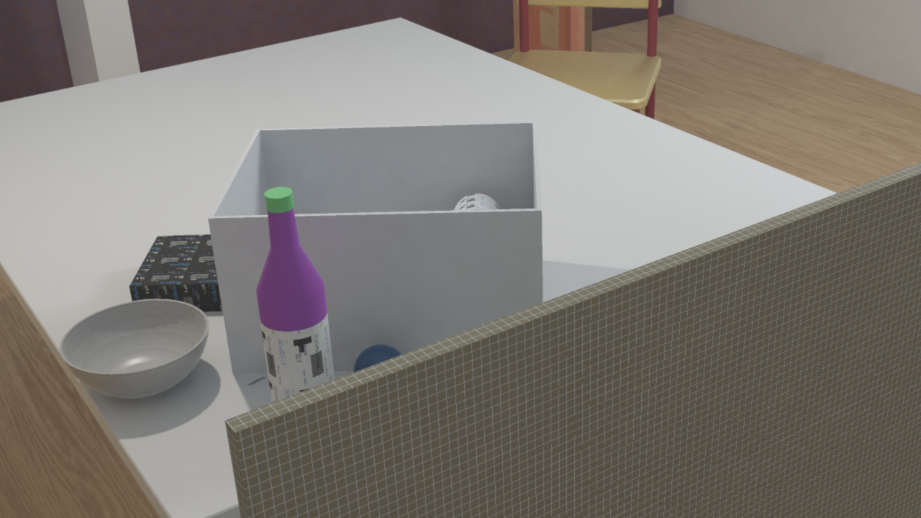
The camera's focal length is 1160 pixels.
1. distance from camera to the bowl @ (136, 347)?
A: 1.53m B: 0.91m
A: 1.53m
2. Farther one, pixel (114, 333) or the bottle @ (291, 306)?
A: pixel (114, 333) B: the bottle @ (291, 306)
A: pixel (114, 333)
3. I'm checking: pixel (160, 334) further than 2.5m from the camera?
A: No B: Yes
A: No
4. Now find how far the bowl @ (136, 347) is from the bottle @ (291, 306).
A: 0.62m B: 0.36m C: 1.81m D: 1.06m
B: 0.36m
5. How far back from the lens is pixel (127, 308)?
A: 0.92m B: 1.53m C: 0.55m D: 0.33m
B: 1.53m
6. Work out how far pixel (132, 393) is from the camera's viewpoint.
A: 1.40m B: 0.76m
A: 1.40m
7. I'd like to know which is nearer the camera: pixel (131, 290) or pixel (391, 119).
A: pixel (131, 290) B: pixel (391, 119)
A: pixel (131, 290)
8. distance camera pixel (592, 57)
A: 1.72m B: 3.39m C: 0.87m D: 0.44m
B: 3.39m
